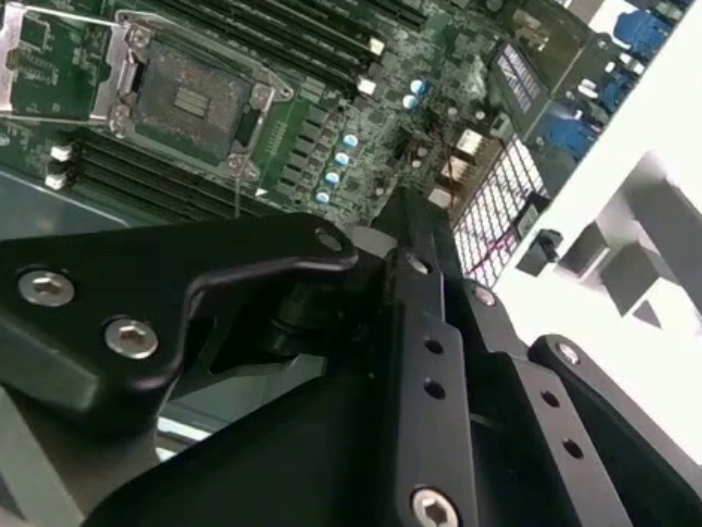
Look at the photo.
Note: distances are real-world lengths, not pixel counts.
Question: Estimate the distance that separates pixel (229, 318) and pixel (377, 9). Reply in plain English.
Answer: The estimated distance from pixel (377, 9) to pixel (229, 318) is 257mm.

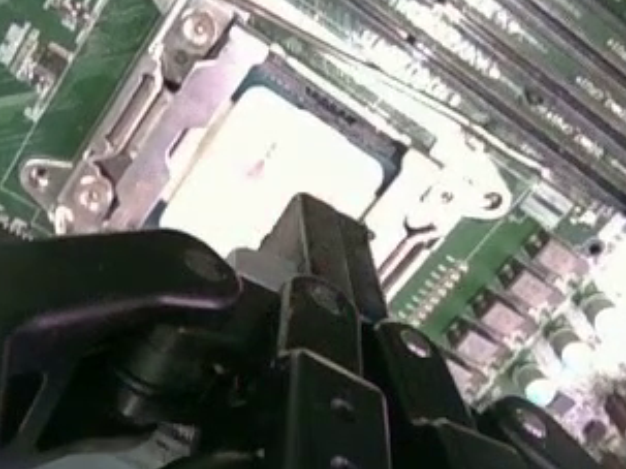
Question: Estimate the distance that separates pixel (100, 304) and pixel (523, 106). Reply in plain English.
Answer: The estimated distance from pixel (523, 106) to pixel (100, 304) is 134mm.

